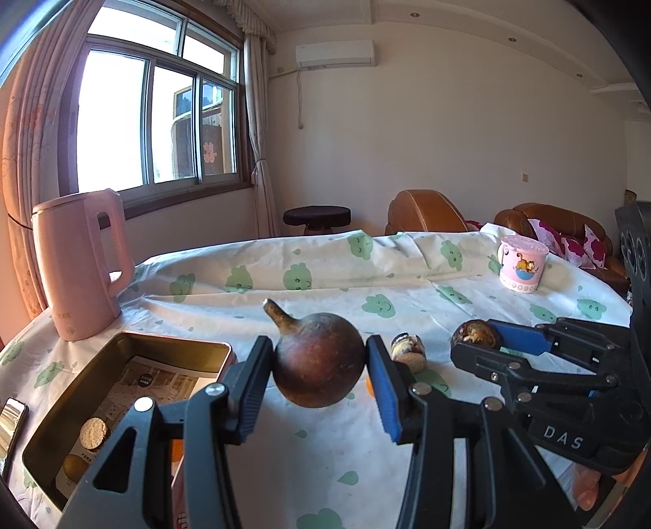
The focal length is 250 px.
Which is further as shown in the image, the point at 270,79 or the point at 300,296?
the point at 270,79

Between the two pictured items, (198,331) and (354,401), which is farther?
(198,331)

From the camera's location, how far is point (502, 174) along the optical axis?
195.7 cm

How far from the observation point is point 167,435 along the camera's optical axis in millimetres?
61

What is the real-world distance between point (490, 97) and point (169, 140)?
3.02 metres

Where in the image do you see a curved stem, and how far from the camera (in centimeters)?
(279, 316), 11.5 centimeters

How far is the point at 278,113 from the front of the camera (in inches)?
85.52

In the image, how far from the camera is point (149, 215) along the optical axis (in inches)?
43.29

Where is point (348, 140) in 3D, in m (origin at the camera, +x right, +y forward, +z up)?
(0.298, 2.197, 1.372)

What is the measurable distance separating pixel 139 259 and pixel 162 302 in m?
1.02

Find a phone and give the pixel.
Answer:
[10,423]

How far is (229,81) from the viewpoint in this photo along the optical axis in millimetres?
1606

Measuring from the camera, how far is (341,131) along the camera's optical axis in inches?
85.29

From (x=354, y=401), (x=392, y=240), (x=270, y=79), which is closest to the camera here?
(x=354, y=401)

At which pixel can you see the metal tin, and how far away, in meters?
(122, 358), 0.202 meters

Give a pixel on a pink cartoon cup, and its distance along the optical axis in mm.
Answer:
[522, 265], 324 mm

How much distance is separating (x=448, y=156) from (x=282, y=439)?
268.3cm

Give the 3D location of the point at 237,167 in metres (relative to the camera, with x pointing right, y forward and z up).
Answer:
(-0.743, 2.044, 1.025)

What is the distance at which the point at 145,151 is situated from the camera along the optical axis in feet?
3.37

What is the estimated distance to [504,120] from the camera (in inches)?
66.65

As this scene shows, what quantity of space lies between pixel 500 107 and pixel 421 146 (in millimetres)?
1155

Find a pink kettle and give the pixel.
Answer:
[79, 265]
